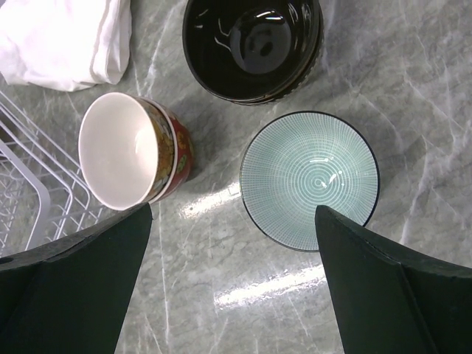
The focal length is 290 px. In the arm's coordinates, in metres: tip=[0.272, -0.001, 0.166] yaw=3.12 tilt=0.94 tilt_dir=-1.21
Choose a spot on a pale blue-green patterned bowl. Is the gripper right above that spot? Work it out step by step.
Pale blue-green patterned bowl: at (308, 160)
Where the gripper would land: (305, 191)
Gap right in the picture ≈ 0.003 m
Gap up in the picture ≈ 0.029 m
Picture right, in the arm's axes = (cos(yaw), sin(yaw)) = (cos(3.12), sin(3.12)) = (-1.000, 0.022)
Picture up, in the arm's axes = (-sin(yaw), cos(yaw)) = (-0.022, -1.000)
Move = gap right * picture right + gap up * picture up = 0.003 * (-1.000, 0.022) + 0.029 * (-0.022, -1.000) = (-0.004, -0.029) m
Goal = tip + move = (0.272, -0.001) + (-0.004, -0.029) = (0.268, -0.030) m
Length of the move = sqrt((-0.004)^2 + (-0.029)^2) = 0.029 m
Lined up (within 0.02 m)? 0.029 >= 0.02, so no
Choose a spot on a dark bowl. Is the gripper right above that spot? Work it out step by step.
Dark bowl: at (251, 49)
Where the gripper would land: (305, 191)
Gap right in the picture ≈ -0.043 m
Gap up in the picture ≈ 0.130 m
Picture right, in the arm's axes = (cos(yaw), sin(yaw)) = (cos(3.12), sin(3.12)) = (-1.000, 0.022)
Picture up, in the arm's axes = (-sin(yaw), cos(yaw)) = (-0.022, -1.000)
Move = gap right * picture right + gap up * picture up = -0.043 * (-1.000, 0.022) + 0.130 * (-0.022, -1.000) = (0.040, -0.131) m
Goal = tip + move = (0.272, -0.001) + (0.040, -0.131) = (0.312, -0.132) m
Length of the move = sqrt(0.040^2 + (-0.131)^2) = 0.137 m
Lined up (within 0.02 m)? 0.137 >= 0.02, so no
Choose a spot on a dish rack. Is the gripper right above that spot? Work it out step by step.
Dish rack: at (48, 203)
Where the gripper would land: (305, 191)
Gap right in the picture ≈ -0.240 m
Gap up in the picture ≈ -0.014 m
Picture right, in the arm's axes = (cos(yaw), sin(yaw)) = (cos(3.12), sin(3.12)) = (-1.000, 0.022)
Picture up, in the arm's axes = (-sin(yaw), cos(yaw)) = (-0.022, -1.000)
Move = gap right * picture right + gap up * picture up = -0.240 * (-1.000, 0.022) + (-0.014) * (-0.022, -1.000) = (0.240, 0.009) m
Goal = tip + move = (0.272, -0.001) + (0.240, 0.009) = (0.512, 0.008) m
Length of the move = sqrt(0.240^2 + 0.009^2) = 0.240 m
Lined up (within 0.02 m)? 0.240 >= 0.02, so no
